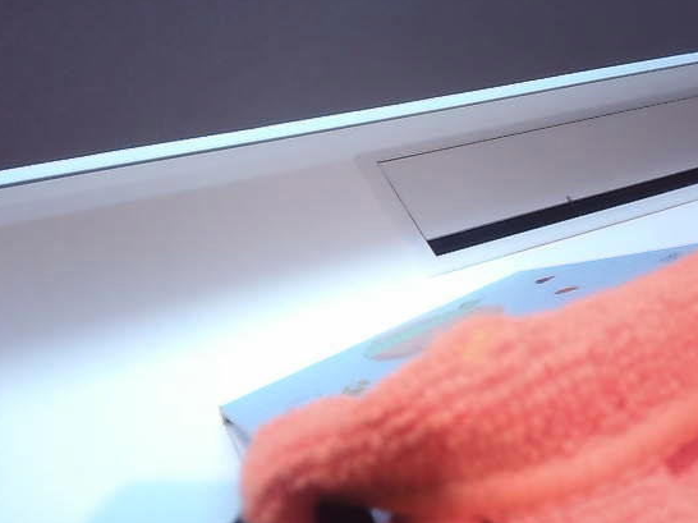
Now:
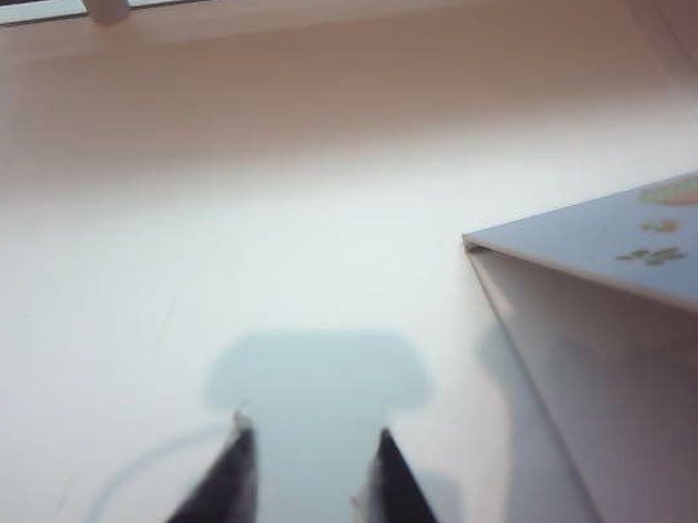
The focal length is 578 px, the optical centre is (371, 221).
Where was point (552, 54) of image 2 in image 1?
[302, 223]
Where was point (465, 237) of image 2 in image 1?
[221, 409]
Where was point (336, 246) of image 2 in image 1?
[91, 439]
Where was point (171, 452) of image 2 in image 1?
out of view
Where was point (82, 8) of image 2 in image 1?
out of view
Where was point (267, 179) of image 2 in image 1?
[17, 378]
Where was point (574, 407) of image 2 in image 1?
out of view
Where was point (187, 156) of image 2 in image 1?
out of view
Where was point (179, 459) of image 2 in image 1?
out of view
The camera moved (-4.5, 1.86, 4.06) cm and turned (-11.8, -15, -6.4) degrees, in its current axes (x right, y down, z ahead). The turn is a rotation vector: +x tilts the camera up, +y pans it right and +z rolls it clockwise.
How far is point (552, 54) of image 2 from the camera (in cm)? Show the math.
Same point in image 1: (302, 223)
Lens distortion: small
Without the rotation = (302, 223) rotated by (11.8, 15, 6.4) degrees = (462, 102)
Disparity in x = 462 - 552 = -90 px
Pixels from centre = 462 - 371 = 91 px
Depth = (focal length * move right - pixels from centre * move ahead) / disparity = (578 * (-4.5) - 91 * 4.06) / (-90) = (-2601 - 369.46) / (-90) = -2970.46 / (-90) = 33.0 cm
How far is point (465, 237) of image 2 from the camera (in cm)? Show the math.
Same point in image 1: (221, 409)
Lens distortion: small
Without the rotation = (221, 409) rotated by (11.8, 15, 6.4) degrees = (367, 271)
Disparity in x = 367 - 465 = -98 px
Pixels from centre = 367 - 371 = -4 px
Depth = (focal length * move right - pixels from centre * move ahead) / disparity = (578 * (-4.5) - (-4) * 4.06) / (-98) = (-2601 - (-16.24)) / (-98) = -2584.76 / (-98) = 26.4 cm
